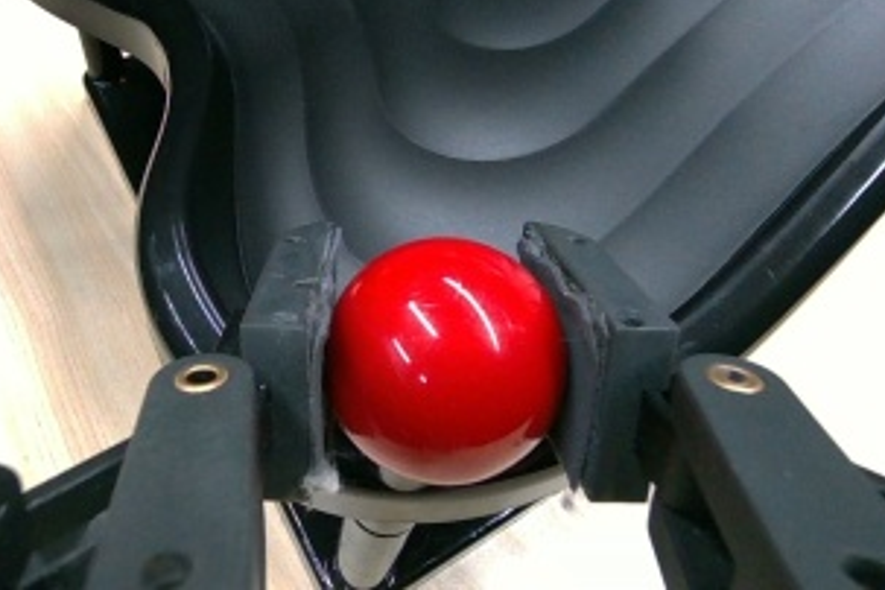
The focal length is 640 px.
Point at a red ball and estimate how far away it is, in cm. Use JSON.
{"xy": [445, 349], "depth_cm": 7.5}
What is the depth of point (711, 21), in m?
0.132
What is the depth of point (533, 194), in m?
0.131
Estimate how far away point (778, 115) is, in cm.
11.5
